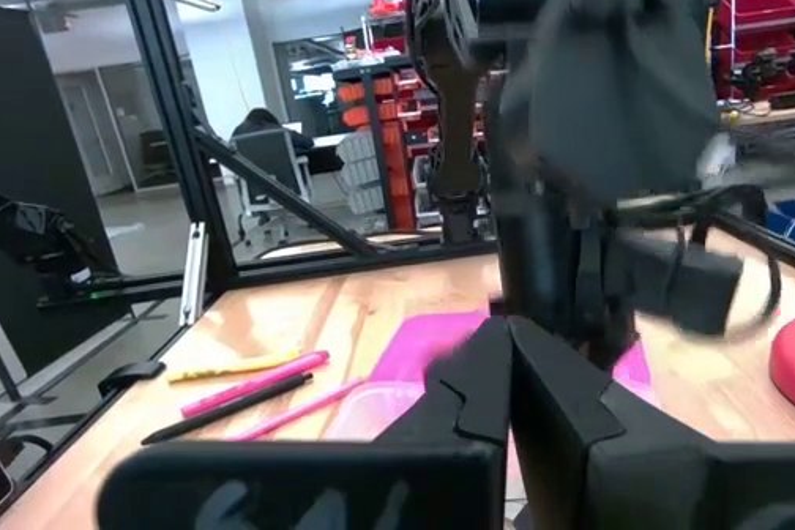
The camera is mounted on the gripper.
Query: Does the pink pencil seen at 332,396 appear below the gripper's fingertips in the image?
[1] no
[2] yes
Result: [2]
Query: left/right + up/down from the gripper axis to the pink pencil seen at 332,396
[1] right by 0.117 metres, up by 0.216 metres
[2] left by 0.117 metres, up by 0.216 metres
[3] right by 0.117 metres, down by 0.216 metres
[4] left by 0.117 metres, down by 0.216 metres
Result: [4]
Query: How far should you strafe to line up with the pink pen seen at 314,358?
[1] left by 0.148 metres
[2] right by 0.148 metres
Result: [1]
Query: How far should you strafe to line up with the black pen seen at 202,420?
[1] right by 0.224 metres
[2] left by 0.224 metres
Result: [2]
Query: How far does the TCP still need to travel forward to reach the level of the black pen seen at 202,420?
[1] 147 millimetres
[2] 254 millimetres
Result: [2]
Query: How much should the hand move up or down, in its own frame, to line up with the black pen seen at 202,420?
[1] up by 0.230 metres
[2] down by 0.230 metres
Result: [2]
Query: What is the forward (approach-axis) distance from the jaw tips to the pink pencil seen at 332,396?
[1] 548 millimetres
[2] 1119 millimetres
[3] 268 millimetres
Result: [3]
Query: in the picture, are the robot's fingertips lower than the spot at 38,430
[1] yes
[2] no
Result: [2]
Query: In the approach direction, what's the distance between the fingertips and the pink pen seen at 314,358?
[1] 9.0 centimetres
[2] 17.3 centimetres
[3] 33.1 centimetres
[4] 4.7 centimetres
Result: [3]
